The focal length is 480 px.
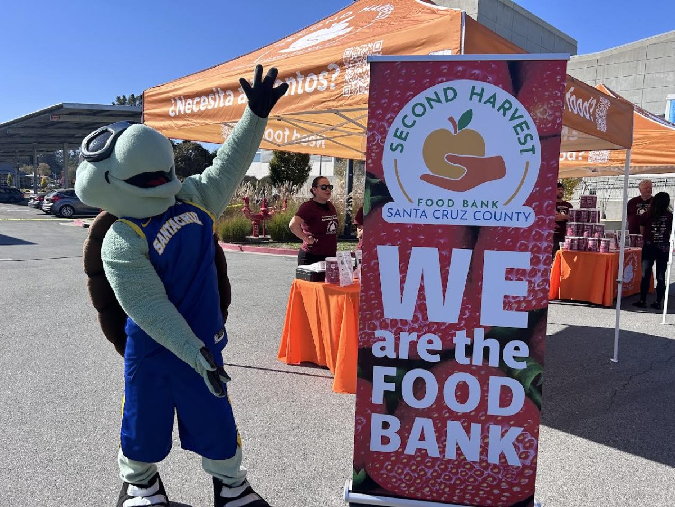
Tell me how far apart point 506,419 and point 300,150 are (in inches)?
203

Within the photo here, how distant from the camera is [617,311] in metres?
4.43

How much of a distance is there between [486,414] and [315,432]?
132 cm

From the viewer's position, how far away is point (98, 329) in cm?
513

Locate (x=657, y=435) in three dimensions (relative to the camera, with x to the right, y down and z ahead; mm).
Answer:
(2080, 1178, 3102)

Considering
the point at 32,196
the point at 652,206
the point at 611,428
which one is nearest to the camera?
the point at 611,428

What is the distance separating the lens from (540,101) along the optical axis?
1942mm

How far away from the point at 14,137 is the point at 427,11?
37.6 m

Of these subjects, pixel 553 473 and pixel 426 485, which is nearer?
pixel 426 485

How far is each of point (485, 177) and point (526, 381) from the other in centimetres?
89

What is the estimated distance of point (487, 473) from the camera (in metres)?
2.08

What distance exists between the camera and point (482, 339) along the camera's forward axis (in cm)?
205

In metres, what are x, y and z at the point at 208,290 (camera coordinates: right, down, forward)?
(-0.55, 0.16, 2.04)

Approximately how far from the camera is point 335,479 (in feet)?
8.41

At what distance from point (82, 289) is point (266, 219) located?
23.0 feet

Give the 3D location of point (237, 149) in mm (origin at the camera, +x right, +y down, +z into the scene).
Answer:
(-483, -502, 2297)

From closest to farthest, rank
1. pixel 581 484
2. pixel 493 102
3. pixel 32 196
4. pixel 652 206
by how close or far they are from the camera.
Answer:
pixel 493 102 < pixel 581 484 < pixel 652 206 < pixel 32 196

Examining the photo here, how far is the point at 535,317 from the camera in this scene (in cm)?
200

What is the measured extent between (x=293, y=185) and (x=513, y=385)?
16597 mm

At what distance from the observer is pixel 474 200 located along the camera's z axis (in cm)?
201

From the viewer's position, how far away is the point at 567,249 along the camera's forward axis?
23.2 feet

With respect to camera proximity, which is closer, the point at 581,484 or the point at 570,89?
the point at 581,484

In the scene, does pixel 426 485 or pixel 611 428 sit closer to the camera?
pixel 426 485
